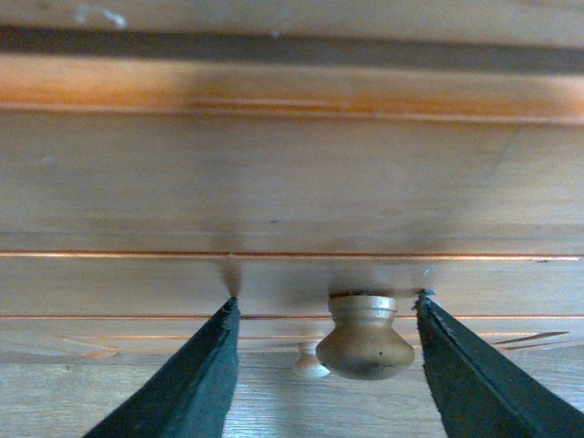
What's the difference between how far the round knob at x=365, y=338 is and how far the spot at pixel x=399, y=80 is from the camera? roughly 53 millimetres
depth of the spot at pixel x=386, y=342 roughly 90 millimetres
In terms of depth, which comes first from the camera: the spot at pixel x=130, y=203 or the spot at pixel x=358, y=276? the spot at pixel x=130, y=203
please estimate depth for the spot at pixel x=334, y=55 roughly 36 millimetres
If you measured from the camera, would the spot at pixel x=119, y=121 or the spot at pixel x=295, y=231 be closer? the spot at pixel x=119, y=121
